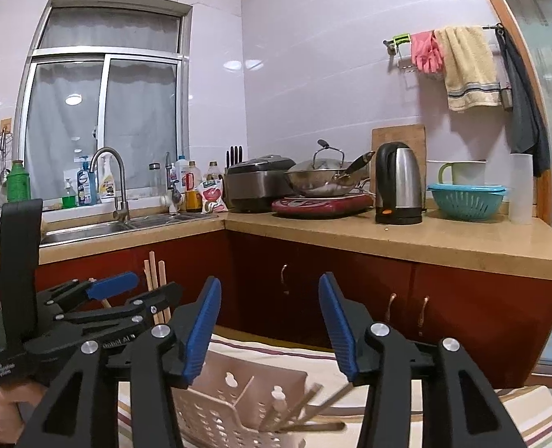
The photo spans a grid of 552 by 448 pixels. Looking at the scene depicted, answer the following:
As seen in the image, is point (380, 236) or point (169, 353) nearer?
point (169, 353)

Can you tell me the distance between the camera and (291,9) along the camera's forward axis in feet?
3.874

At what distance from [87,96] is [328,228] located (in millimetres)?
1564

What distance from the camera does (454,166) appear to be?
653 millimetres

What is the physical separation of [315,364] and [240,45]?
6.663 feet

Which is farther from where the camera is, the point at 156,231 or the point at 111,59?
the point at 111,59

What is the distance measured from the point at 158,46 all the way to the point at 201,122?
743 mm

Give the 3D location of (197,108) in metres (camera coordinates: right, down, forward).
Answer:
(-0.495, -0.734, 1.420)

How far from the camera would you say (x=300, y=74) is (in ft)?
4.150

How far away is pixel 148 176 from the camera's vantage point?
1397 millimetres

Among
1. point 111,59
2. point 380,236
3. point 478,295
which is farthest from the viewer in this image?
point 111,59

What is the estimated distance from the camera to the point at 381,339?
0.235 feet

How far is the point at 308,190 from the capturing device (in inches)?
35.27

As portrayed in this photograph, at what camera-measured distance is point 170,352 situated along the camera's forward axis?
7.0 centimetres

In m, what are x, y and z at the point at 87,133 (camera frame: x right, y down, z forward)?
(-1.109, -0.529, 1.103)

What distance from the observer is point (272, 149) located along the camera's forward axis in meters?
1.529

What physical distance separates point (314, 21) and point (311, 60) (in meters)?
0.279

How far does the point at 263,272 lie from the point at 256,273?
38 millimetres

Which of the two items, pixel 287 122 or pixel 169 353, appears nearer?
pixel 169 353

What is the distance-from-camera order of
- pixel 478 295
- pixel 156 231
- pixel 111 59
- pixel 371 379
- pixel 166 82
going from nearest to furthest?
pixel 371 379, pixel 478 295, pixel 156 231, pixel 111 59, pixel 166 82

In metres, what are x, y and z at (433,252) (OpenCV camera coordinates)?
(0.309, 0.057, 0.421)

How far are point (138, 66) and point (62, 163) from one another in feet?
2.662

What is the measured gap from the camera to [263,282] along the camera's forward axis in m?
0.860
